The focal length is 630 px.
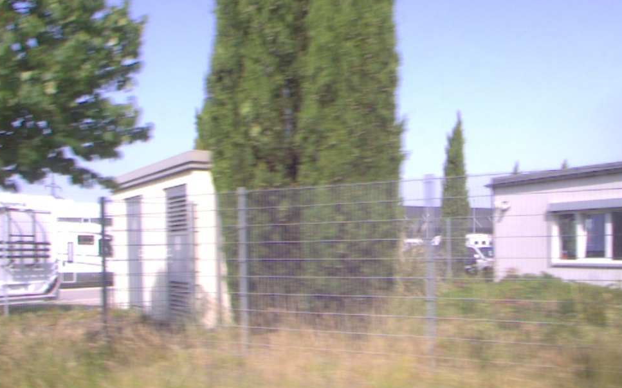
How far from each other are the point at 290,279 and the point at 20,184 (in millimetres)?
3824

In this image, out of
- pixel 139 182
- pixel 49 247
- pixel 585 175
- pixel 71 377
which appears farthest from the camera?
pixel 49 247

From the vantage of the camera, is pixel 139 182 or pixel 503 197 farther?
pixel 503 197

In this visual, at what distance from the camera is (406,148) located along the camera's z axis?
8.50 metres

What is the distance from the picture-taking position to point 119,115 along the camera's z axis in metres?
5.73

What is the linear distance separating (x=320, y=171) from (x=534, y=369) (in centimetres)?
365

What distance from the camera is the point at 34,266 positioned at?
1539 cm

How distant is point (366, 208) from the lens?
7.93 meters

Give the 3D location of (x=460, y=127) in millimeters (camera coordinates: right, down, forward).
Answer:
(5190, -2200, 21614)

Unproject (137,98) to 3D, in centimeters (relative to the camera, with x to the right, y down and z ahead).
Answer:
(-152, -80, 597)

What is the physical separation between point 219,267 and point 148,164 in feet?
8.82

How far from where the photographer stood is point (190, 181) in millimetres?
10302

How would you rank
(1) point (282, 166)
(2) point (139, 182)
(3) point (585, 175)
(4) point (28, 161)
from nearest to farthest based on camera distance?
(4) point (28, 161)
(1) point (282, 166)
(2) point (139, 182)
(3) point (585, 175)

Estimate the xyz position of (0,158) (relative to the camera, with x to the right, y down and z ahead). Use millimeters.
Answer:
(-2789, -290, 6170)

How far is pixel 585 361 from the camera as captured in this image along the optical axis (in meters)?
5.84

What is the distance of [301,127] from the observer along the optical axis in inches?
335

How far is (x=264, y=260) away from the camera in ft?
25.5

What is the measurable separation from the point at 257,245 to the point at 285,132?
5.06ft

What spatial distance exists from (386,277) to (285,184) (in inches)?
71.1

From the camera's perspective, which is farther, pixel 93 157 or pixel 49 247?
pixel 49 247

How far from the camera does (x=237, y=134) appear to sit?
8599mm

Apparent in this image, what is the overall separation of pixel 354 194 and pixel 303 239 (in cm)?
198

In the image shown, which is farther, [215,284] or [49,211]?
[49,211]
